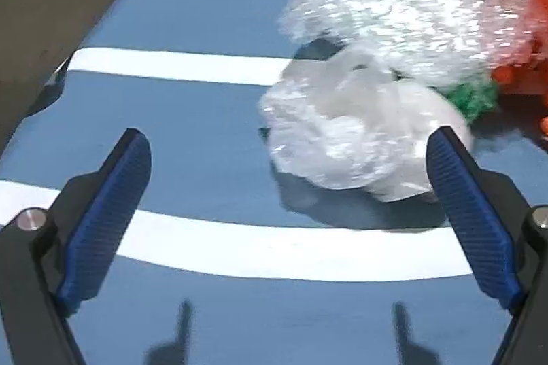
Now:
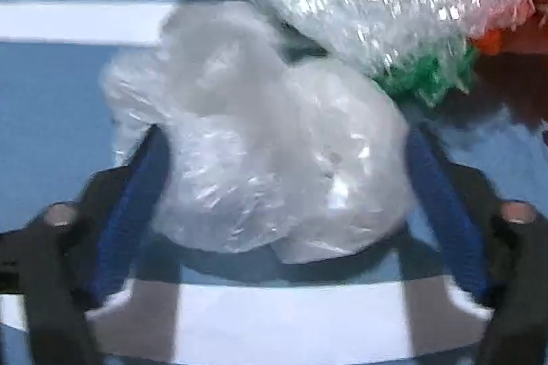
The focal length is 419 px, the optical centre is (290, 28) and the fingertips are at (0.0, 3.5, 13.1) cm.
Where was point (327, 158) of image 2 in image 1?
[416, 132]
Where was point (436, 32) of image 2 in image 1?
[471, 69]
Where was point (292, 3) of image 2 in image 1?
[383, 52]
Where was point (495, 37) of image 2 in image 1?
[506, 72]
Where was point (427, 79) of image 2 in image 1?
[465, 102]
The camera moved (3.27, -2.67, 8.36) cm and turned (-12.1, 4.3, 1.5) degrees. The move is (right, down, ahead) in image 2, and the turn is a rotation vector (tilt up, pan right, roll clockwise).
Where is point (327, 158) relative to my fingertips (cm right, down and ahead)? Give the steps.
Match in image 1: (416, 132)
Lens distortion: small
Corrected for the turn = (416, 132) rotated by (12.1, -4.3, -1.5) degrees = (381, 38)
Disparity in y = 38 - 158 = -120 px
Pixels from centre = 38 - 28 = 10 px
Depth = (focal length · move down - pixels from centre · move ahead) / disparity = (419 · (-2.67) - 10 · 8.36) / (-120) = (-1118.73 - 83.6) / (-120) = -1202.33 / (-120) = 10.0 cm
Right of the camera = (x - centre x) · depth / focal length = (327 - 290) · 10.0 / 419 = 0.9 cm
Down from the camera = (y - centre y) · depth / focal length = (158 - 28) · 10.0 / 419 = 3.1 cm
From the fingertips = (right, down, depth) - fingertips = (0.9, 3.1, 10.0) - (0.0, 3.5, 13.1) = (0.9, -0.4, -3.1) cm
If I closed now, would that point be between the fingertips? maybe
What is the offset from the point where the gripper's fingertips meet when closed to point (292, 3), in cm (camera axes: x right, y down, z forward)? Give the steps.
Match in image 1: (383, 52)
Lens distortion: small
Corrected for the turn = (383, 52) rotated by (12.1, -4.3, -1.5) degrees = (351, -39)
Disparity in x = 351 - 292 = 59 px
Pixels from centre = 351 - 290 = 61 px
Depth = (focal length · move right - pixels from centre · move ahead) / disparity = (419 · 3.27 - 61 · 8.36) / 59 = (1370.13 - 509.96) / 59 = 860.17 / 59 = 14.6 cm
Right of the camera = (x - centre x) · depth / focal length = (292 - 290) · 14.6 / 419 = 0.1 cm
Down from the camera = (y - centre y) · depth / focal length = (3 - 28) · 14.6 / 419 = -0.9 cm
From the fingertips = (right, down, depth) - fingertips = (0.1, -0.9, 14.6) - (0.0, 3.5, 13.1) = (0.1, -4.4, 1.5) cm
If I closed now, would that point be between the fingertips? no
